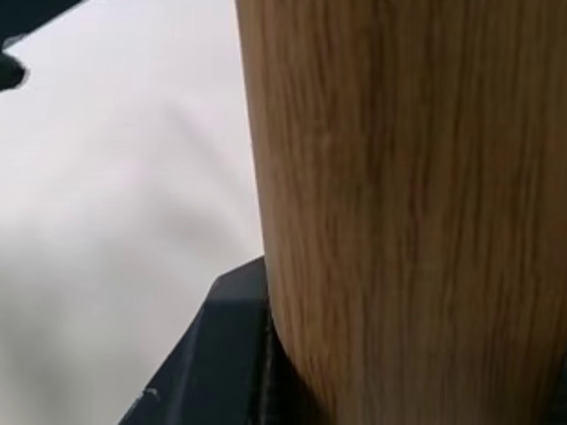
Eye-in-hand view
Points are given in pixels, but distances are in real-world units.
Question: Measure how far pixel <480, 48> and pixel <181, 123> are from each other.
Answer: About 30.4 centimetres, straight-line.

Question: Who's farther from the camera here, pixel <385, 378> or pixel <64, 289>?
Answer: Probably pixel <64, 289>.

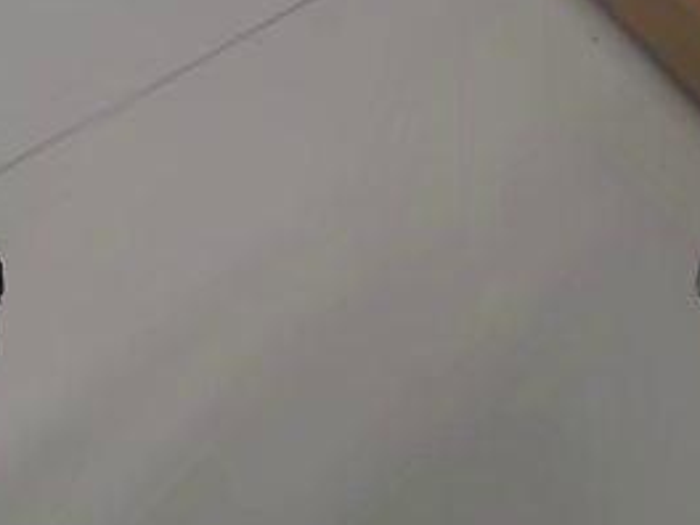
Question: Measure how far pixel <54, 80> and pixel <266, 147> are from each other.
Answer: About 5.9 centimetres, straight-line.

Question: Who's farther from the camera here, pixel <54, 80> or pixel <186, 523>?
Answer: Probably pixel <54, 80>.

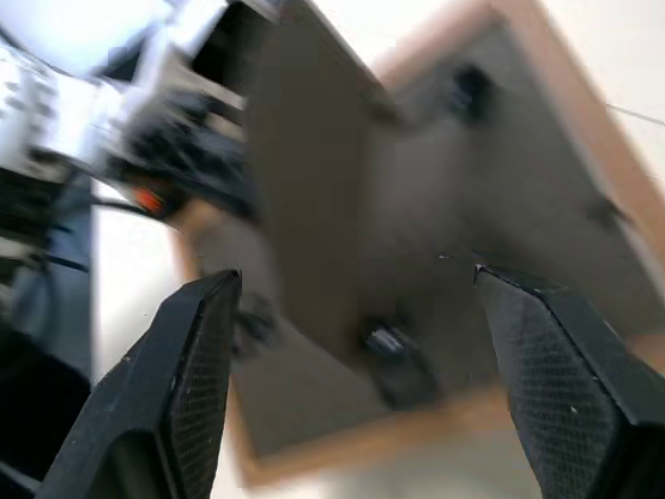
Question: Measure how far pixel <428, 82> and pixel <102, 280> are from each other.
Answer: About 38.1 centimetres, straight-line.

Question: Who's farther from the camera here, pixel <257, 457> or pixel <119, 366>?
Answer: Probably pixel <257, 457>.

